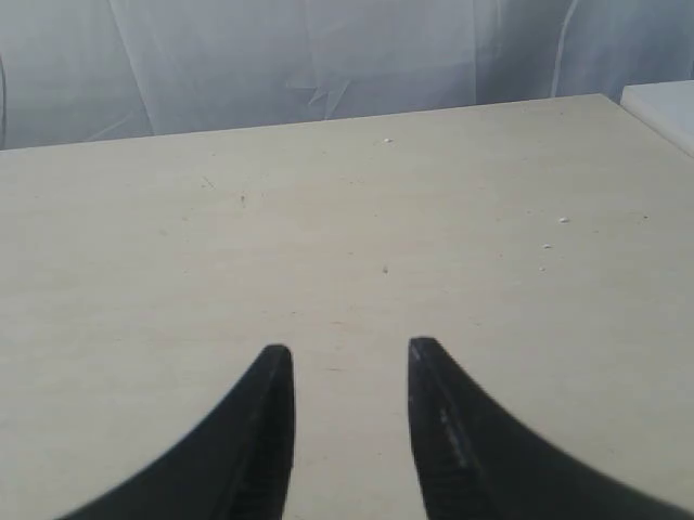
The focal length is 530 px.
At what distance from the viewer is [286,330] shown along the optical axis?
0.37m

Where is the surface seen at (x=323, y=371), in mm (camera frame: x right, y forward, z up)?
(-14, 339, -85)

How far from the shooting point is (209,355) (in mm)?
357

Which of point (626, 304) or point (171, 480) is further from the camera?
point (626, 304)

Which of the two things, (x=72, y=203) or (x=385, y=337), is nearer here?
(x=385, y=337)

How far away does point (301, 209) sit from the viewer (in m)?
0.50

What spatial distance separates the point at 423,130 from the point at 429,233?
0.22 meters

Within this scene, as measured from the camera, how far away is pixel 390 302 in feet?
1.27

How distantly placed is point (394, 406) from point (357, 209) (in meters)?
0.22

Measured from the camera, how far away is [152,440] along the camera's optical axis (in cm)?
30.7

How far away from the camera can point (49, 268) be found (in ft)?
1.49

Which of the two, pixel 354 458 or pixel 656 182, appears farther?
pixel 656 182

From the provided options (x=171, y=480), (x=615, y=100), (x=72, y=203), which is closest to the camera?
(x=171, y=480)

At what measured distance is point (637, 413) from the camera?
11.75 inches

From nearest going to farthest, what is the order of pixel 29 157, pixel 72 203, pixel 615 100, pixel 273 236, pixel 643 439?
pixel 643 439 → pixel 273 236 → pixel 72 203 → pixel 29 157 → pixel 615 100

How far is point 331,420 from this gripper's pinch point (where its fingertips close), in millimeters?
202

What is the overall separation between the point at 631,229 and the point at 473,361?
203mm

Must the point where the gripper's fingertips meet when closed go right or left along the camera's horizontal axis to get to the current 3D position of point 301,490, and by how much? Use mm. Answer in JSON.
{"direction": "left", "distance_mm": 24}

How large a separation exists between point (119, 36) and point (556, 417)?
2.251 ft

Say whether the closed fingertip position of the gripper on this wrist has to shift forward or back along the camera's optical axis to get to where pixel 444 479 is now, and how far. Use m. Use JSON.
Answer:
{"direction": "back", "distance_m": 0.033}

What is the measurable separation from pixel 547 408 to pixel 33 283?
0.40 meters

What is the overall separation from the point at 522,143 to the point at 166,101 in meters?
0.49

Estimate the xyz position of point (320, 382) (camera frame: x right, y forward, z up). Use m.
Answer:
(-0.016, 0.331, -0.090)

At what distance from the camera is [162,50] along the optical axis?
0.72 metres

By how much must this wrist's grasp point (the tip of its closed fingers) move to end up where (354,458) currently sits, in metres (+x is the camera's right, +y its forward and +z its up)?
(0.003, 0.168, -0.085)

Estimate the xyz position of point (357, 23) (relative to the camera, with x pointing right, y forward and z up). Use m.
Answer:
(0.015, 0.710, 0.283)

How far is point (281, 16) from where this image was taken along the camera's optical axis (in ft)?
2.29
